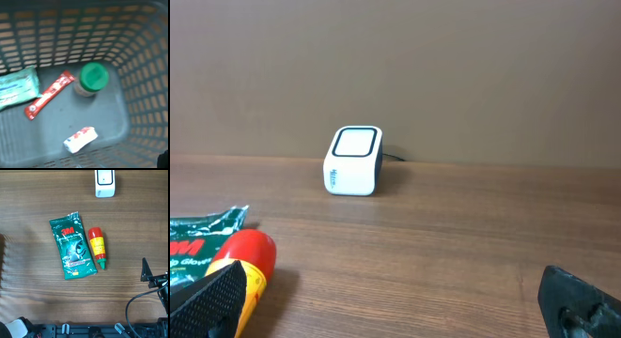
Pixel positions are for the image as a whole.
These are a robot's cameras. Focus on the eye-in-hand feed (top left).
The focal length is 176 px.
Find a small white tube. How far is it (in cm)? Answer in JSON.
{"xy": [80, 139], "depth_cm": 39.5}
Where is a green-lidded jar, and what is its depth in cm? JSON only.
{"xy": [90, 79], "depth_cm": 39.1}
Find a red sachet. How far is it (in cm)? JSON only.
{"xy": [49, 95], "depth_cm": 43.8}
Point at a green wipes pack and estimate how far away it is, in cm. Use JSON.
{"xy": [11, 88], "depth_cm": 40.3}
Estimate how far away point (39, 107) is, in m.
0.429
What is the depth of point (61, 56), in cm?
41.2
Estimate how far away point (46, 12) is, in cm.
25.6
